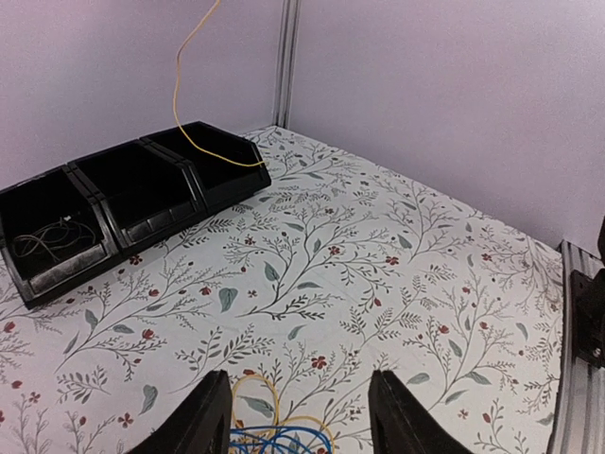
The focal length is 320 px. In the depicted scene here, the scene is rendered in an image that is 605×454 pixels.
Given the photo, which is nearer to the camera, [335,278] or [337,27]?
[335,278]

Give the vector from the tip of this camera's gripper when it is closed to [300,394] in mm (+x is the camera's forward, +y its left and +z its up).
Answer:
(146, 0, -90)

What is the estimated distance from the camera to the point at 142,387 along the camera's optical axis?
22.2 centimetres

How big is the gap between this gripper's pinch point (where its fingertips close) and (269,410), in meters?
0.17

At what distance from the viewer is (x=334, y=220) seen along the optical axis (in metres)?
0.46

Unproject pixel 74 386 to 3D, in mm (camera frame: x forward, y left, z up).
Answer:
(205, 193, -140)

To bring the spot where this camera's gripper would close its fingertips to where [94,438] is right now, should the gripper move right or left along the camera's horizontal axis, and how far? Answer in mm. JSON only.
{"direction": "left", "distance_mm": 158}

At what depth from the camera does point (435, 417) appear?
0.738ft

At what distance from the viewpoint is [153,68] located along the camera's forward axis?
50.1cm

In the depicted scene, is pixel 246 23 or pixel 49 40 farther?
pixel 246 23

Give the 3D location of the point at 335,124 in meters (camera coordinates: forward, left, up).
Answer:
(0.739, -0.084, 0.233)

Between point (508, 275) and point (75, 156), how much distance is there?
2.339ft

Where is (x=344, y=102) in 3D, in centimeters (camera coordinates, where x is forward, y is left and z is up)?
(69.9, -10.3, 27.5)

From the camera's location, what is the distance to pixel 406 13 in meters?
0.52

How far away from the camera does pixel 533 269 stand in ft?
1.34

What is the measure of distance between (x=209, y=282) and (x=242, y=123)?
1.687 ft

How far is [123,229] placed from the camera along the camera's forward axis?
0.31 meters

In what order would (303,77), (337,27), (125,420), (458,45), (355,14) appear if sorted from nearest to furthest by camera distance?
1. (125,420)
2. (458,45)
3. (355,14)
4. (337,27)
5. (303,77)

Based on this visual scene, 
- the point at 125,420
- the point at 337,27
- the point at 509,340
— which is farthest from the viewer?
the point at 337,27

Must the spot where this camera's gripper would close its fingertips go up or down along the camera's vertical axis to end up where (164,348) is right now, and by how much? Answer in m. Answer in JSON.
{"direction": "down", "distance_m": 0.061}

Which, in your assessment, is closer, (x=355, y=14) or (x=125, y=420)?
(x=125, y=420)

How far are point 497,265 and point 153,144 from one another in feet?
1.74

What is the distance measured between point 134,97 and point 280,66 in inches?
15.18

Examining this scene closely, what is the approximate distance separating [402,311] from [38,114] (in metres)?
0.58

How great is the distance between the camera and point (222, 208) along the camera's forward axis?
41.6cm

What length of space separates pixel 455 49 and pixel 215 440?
652mm

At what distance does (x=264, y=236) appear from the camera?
0.41 metres
